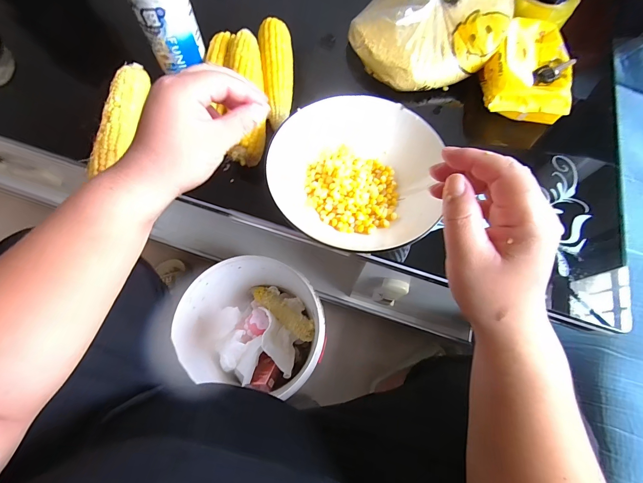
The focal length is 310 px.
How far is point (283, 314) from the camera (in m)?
0.663
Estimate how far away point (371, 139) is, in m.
0.322
